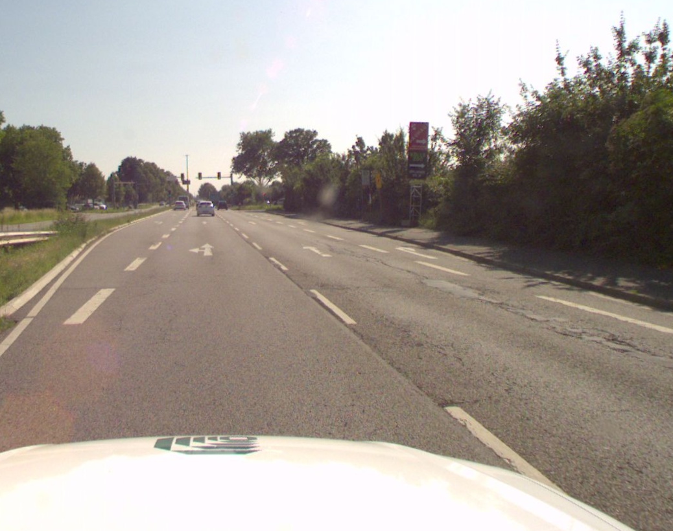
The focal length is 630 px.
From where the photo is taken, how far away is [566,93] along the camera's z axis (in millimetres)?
19036

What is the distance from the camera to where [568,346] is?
24.8 feet

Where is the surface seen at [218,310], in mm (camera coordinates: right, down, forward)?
(-1755, 645, 9026)

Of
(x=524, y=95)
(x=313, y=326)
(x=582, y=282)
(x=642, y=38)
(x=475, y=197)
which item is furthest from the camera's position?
(x=475, y=197)

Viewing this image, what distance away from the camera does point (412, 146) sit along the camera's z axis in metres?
34.6

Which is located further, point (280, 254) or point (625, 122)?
point (280, 254)

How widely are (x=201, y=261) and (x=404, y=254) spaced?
6.13m

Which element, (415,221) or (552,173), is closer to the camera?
(552,173)

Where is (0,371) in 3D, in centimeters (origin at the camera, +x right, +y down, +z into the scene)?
(-330, 106, 575)

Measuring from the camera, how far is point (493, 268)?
625 inches

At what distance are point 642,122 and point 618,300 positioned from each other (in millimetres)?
4652

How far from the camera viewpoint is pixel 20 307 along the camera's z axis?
8729mm

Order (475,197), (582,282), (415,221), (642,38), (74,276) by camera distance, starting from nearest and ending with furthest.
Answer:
(74,276) → (582,282) → (642,38) → (475,197) → (415,221)

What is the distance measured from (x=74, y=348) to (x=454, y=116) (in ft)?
74.8

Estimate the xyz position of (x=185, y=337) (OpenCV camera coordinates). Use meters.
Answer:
(-1.81, 0.85, 7.34)

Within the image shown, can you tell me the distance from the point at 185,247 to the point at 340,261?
19.7ft

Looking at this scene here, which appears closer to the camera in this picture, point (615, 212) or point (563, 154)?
point (615, 212)

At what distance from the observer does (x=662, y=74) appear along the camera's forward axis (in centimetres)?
1769

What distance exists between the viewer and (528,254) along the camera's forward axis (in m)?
18.0

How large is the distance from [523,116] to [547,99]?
1742mm

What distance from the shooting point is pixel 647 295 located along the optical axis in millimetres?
11619

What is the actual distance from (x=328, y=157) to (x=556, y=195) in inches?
1742

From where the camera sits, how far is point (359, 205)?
159 feet
